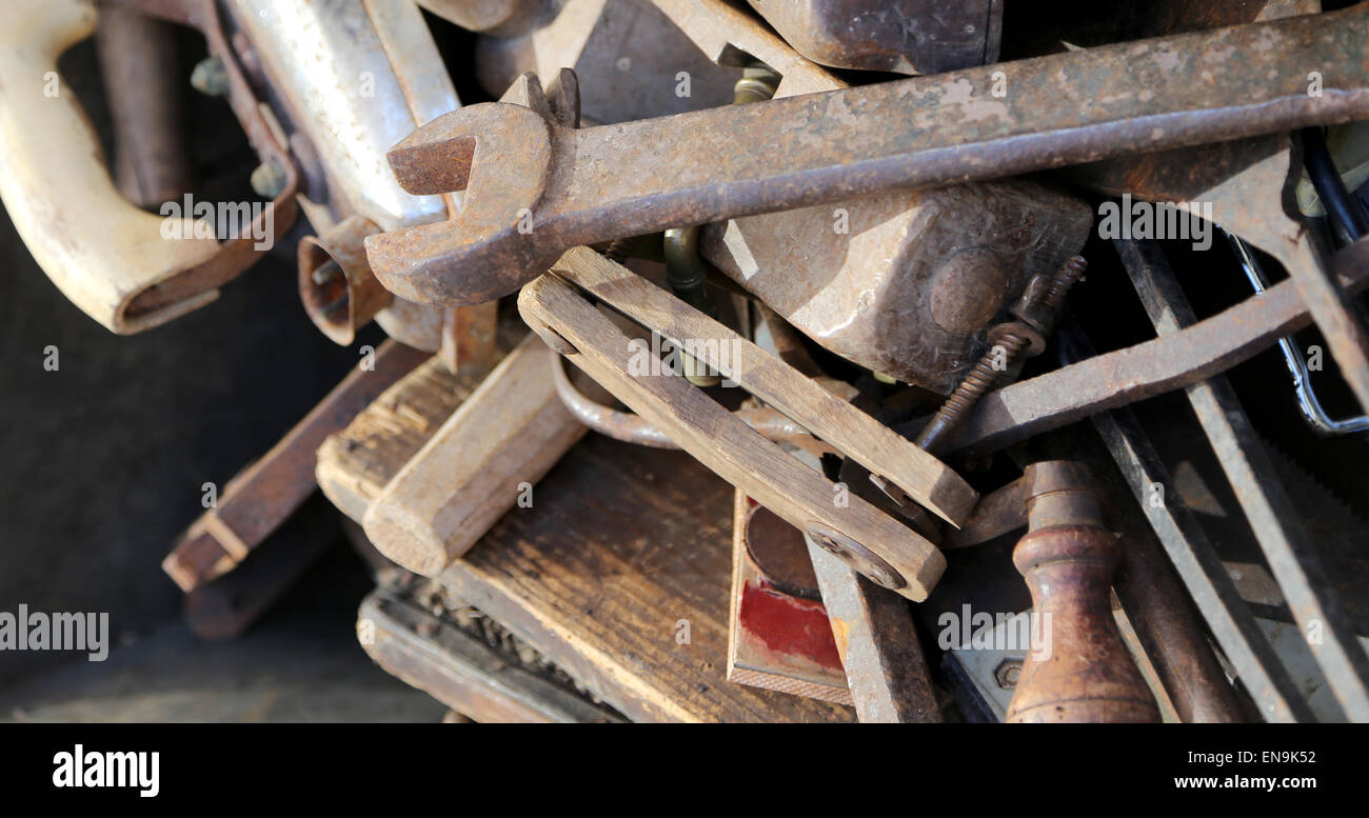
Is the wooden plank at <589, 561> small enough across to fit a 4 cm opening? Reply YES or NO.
NO
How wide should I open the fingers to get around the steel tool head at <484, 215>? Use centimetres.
5.7
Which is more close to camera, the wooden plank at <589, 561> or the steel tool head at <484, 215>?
steel tool head
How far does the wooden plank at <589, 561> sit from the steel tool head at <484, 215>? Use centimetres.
15.3
